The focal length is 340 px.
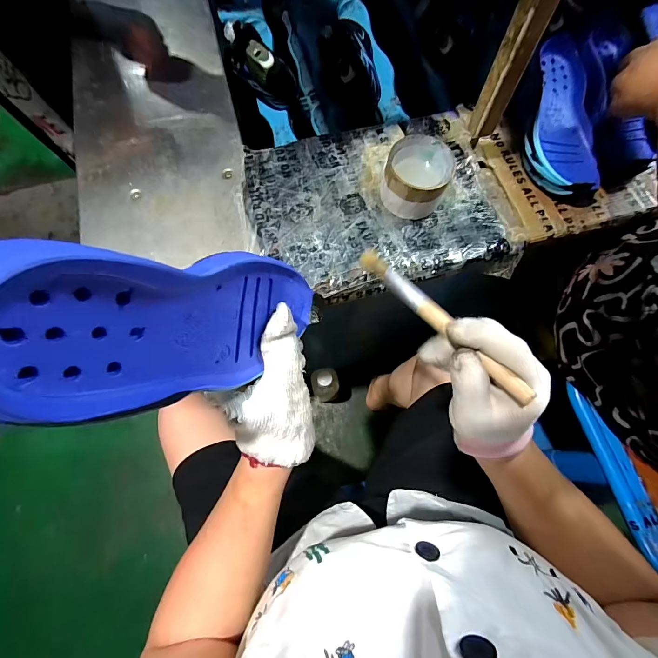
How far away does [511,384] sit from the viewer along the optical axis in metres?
0.212

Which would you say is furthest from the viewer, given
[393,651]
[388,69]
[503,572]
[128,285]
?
[388,69]

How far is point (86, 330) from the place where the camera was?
14.1 centimetres

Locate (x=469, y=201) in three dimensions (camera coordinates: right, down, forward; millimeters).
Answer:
(181, -164, 443)

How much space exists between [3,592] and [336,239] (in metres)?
1.213

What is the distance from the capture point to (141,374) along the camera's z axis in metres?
0.165

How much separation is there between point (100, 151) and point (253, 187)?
223 millimetres

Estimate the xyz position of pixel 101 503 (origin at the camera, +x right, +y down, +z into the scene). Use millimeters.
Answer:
(-649, 498, 982)

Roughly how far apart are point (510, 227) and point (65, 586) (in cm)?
131.7

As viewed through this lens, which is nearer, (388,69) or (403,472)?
(403,472)

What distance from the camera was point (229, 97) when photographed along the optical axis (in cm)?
50.4

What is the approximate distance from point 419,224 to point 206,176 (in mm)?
291

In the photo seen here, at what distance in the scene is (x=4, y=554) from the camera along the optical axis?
2.900 feet

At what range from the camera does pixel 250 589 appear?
0.284m

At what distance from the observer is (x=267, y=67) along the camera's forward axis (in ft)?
1.616

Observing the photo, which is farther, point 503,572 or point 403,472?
point 403,472

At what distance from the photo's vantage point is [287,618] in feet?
0.710

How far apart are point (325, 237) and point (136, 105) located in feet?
1.151

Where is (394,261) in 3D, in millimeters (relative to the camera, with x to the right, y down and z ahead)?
(79, -81, 416)

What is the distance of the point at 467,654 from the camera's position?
0.555 ft

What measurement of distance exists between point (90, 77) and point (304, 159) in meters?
0.347

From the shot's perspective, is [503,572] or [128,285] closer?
[128,285]

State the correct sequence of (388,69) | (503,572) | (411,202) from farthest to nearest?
(388,69) > (411,202) > (503,572)
